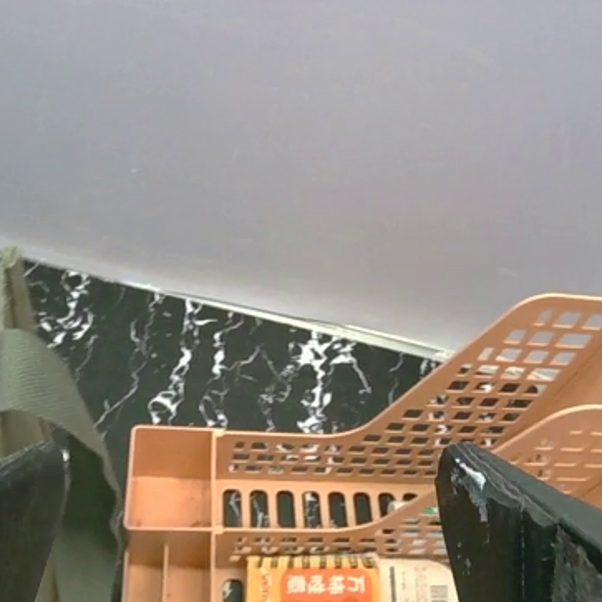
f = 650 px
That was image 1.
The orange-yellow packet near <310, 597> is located 38.0 cm from the end effector's fingertips.
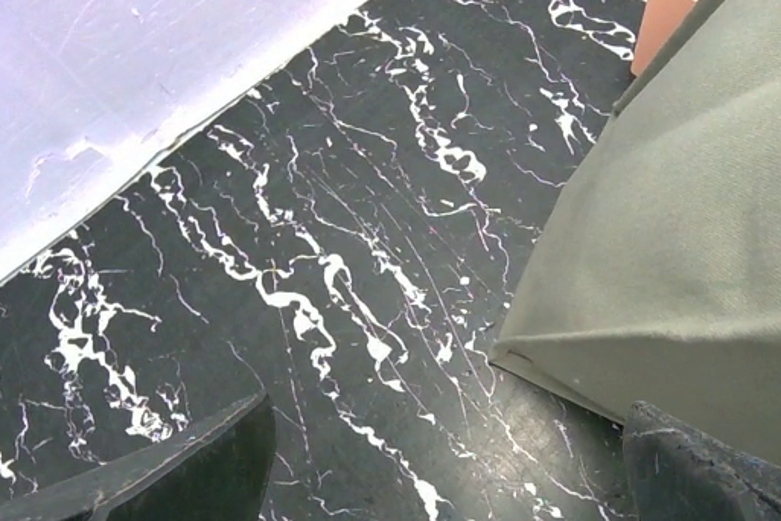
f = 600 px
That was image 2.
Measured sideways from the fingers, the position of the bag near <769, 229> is 9.5 cm right.
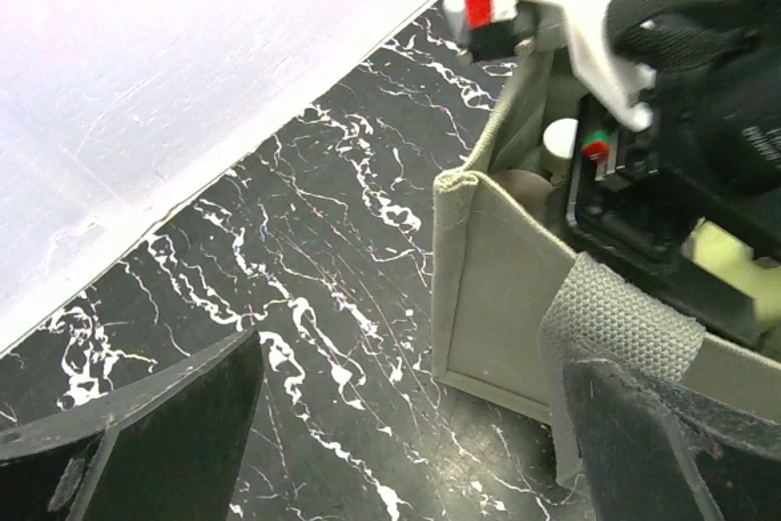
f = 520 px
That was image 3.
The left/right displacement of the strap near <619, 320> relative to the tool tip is 5.9 cm right.
